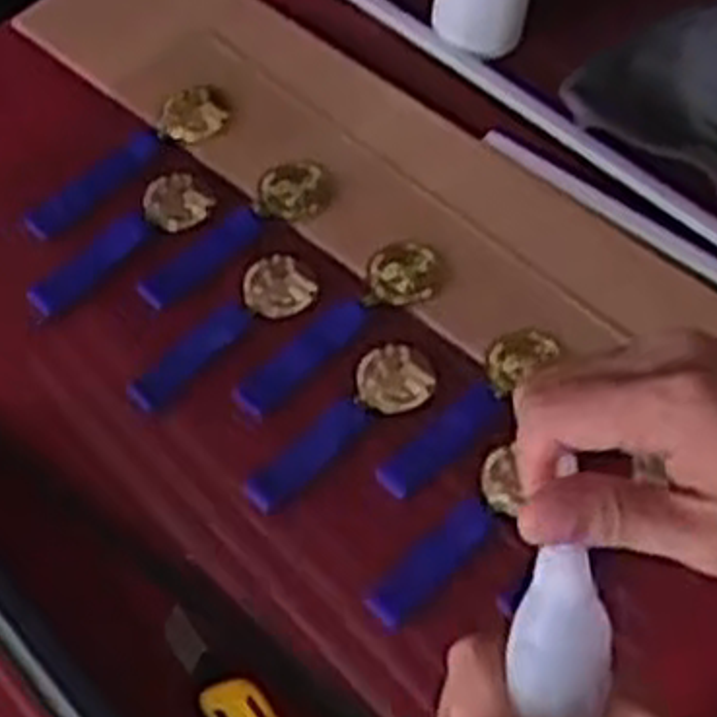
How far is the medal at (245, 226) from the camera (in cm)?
98.2
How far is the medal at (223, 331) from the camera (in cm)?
94.5
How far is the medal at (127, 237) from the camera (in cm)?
98.3
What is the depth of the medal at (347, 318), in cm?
93.9
